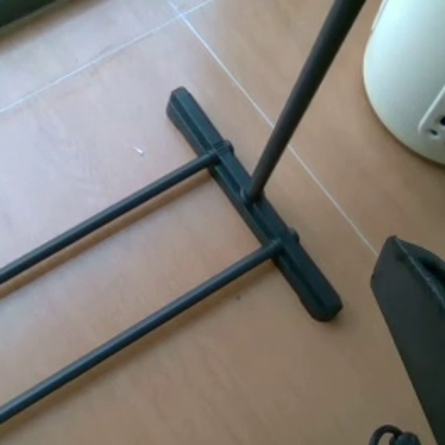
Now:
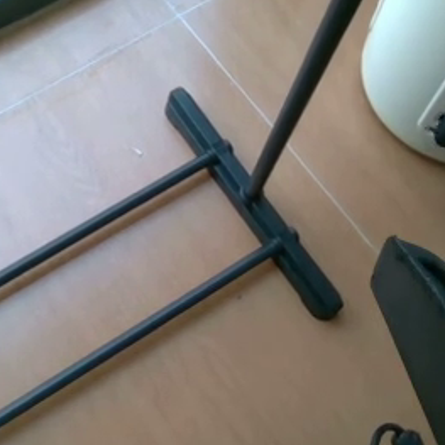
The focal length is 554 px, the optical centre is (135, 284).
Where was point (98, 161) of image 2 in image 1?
[99, 160]
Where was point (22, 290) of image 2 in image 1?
[21, 288]
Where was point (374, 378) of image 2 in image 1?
[373, 380]
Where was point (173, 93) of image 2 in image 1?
[174, 93]
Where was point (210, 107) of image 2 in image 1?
[211, 107]
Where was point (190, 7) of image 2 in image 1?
[192, 7]
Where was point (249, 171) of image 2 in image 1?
[250, 172]
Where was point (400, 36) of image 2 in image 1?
[402, 38]
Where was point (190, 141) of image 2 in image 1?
[191, 141]
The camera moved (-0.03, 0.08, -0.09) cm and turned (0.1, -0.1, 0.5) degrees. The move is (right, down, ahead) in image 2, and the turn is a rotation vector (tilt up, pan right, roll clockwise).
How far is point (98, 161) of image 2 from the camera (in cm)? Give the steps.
Match in image 1: (99, 160)
Lens distortion: small
With the camera's turn undone = (99, 160) rotated by (-0.1, 0.1, -0.5) degrees = (99, 161)
Parallax in x = 99 - 98 = 1 px, too small to triangulate
Depth ~ 82.7 cm
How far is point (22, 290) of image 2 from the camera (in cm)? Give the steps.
Match in image 1: (21, 288)
Lens distortion: small
With the camera's turn undone = (21, 288) rotated by (-0.1, 0.1, -0.5) degrees = (22, 290)
Parallax in x = 22 - 22 = 0 px, too small to triangulate
Depth ~ 77.4 cm
